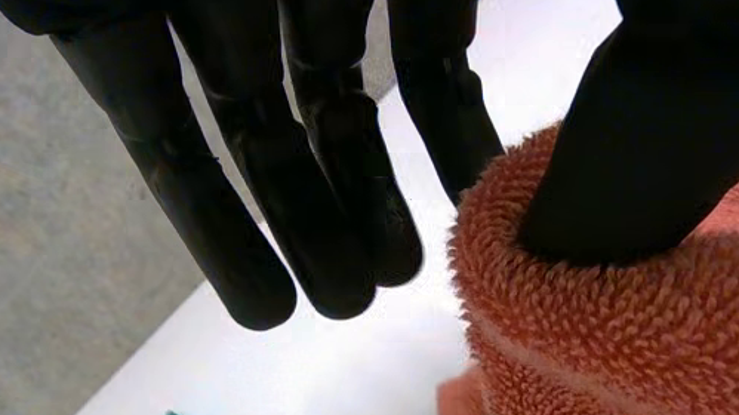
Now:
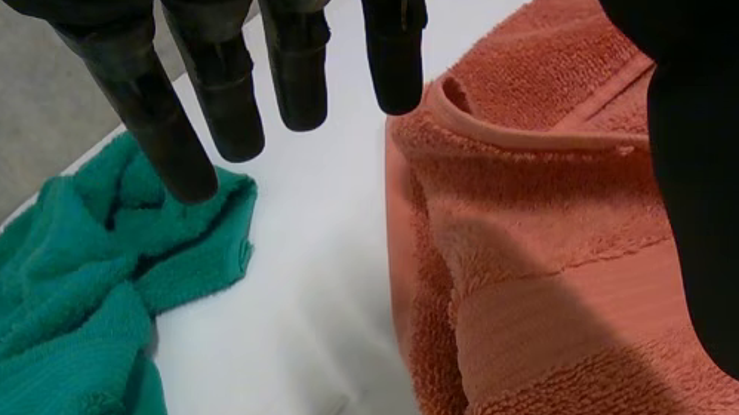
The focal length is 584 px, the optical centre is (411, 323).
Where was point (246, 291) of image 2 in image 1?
out of view
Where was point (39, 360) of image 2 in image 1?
out of view
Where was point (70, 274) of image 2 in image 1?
out of view
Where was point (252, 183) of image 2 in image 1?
out of view
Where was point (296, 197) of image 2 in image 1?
out of view
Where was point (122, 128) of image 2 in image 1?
[117, 378]
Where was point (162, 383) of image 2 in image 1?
out of view
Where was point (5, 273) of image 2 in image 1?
out of view
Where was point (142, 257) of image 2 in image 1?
out of view
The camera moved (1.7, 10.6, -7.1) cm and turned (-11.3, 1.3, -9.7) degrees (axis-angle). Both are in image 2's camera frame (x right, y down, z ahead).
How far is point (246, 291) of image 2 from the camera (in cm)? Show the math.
Same point in image 1: out of view, so can't triangulate
Depth by eye ≈ 31.3 cm
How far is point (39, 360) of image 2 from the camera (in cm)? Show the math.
Same point in image 1: out of view, so can't triangulate
Depth by eye ≈ 28.6 cm
